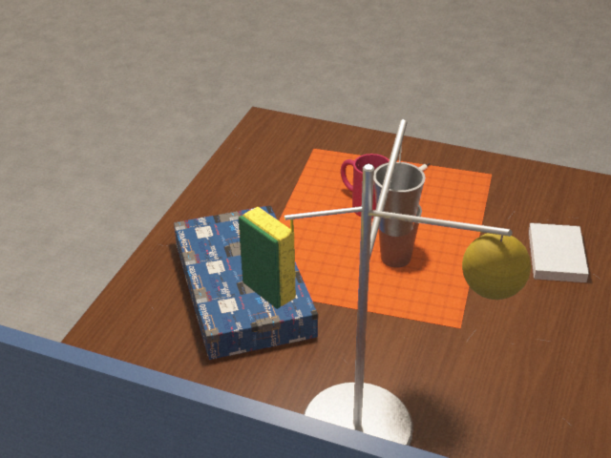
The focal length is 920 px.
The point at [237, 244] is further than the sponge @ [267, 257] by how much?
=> 0.47 m
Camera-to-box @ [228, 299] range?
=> 1.41 m
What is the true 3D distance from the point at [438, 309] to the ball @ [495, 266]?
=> 0.58 m
